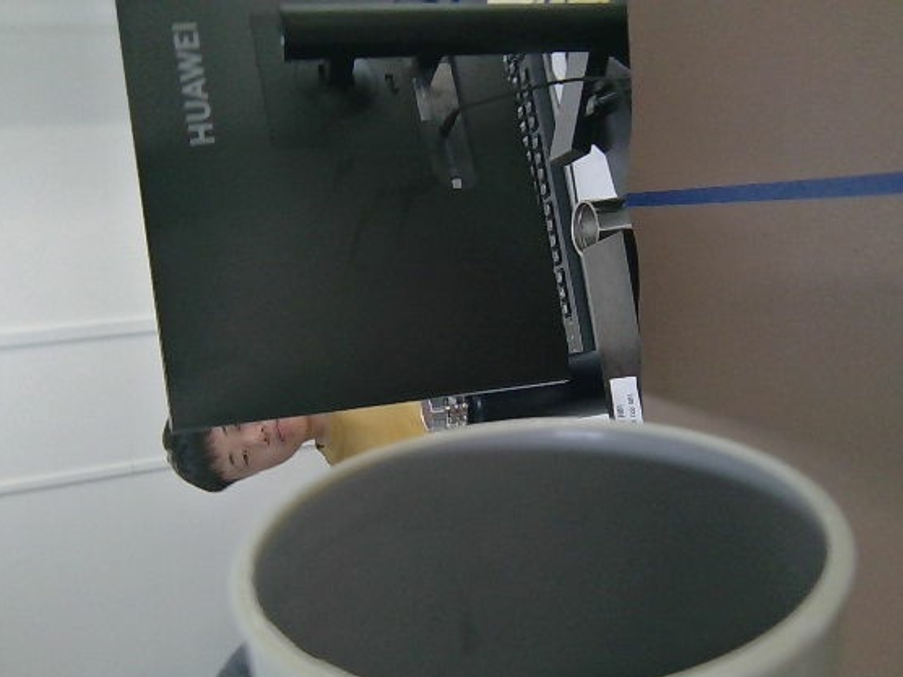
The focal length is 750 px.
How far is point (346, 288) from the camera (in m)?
0.58
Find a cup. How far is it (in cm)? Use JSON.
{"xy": [531, 599], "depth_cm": 15.1}
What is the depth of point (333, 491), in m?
0.14
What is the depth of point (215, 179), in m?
0.56
